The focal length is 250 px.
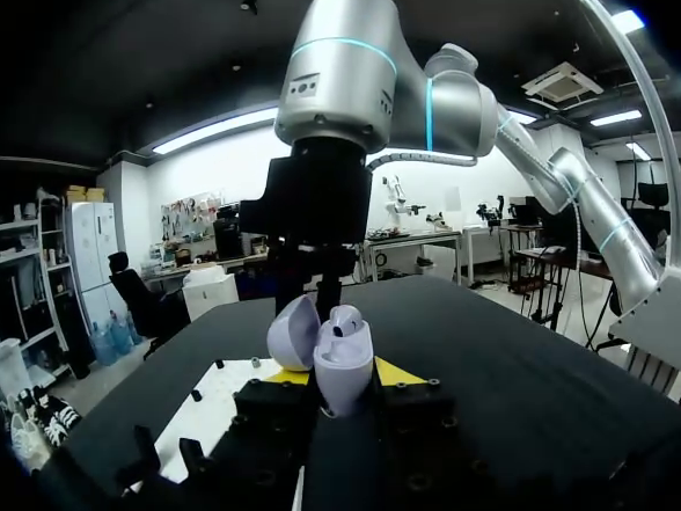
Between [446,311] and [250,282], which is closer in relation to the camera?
[446,311]

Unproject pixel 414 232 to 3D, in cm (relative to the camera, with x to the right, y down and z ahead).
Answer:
(75.0, -24.2, 242.1)

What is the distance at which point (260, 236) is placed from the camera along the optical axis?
283.3 centimetres

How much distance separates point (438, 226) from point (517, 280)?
1.197 m

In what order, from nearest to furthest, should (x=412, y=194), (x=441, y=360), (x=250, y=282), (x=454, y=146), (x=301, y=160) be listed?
(x=301, y=160)
(x=454, y=146)
(x=441, y=360)
(x=250, y=282)
(x=412, y=194)

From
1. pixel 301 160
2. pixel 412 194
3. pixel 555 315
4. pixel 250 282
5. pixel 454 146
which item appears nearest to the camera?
pixel 301 160

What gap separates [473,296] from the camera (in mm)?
466

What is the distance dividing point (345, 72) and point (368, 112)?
37 mm

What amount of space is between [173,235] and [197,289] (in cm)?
174.1

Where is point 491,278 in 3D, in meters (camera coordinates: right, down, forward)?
(2.074, 0.298, 2.894)

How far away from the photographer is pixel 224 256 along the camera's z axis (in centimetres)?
260.1

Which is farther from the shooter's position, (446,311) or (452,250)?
(452,250)

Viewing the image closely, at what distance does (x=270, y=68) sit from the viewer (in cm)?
221.8

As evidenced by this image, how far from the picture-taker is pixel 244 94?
7.983ft

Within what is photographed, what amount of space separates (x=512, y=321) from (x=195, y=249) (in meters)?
3.569

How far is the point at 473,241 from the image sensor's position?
121.64 inches

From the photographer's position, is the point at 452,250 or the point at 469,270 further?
the point at 469,270

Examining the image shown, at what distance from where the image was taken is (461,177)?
295.3cm

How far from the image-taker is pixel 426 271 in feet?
9.542

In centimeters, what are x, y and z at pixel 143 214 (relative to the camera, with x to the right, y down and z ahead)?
(-305.9, -67.1, 283.7)

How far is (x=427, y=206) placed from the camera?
9.603 ft

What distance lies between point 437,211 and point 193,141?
3.601 meters

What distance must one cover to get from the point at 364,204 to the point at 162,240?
3.950 meters
